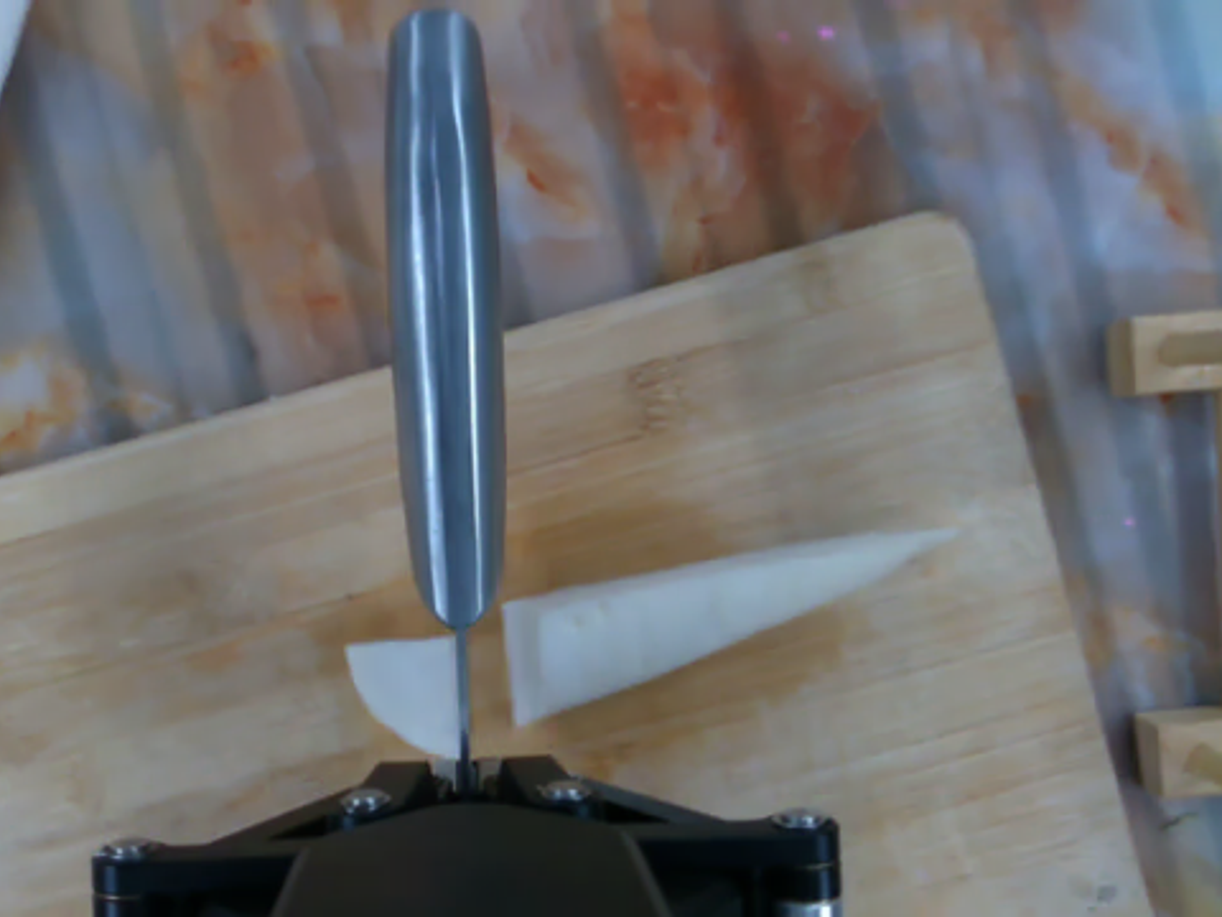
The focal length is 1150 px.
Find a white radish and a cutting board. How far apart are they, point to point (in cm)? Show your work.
White radish: pixel (709, 625), depth: about 30.1 cm
Cutting board: pixel (110, 663), depth: about 32.3 cm
Gap across the image: about 16.4 cm
Depth gap = 32.3 - 30.1 = 2.2 cm
Distance = sqrt(gap across the image^2 + depth gap^2) = sqrt(16.4^2 + 2.2^2) = 16.5 cm
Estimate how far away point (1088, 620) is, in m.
0.336
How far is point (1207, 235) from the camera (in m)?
0.331
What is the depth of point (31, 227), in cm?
33.5
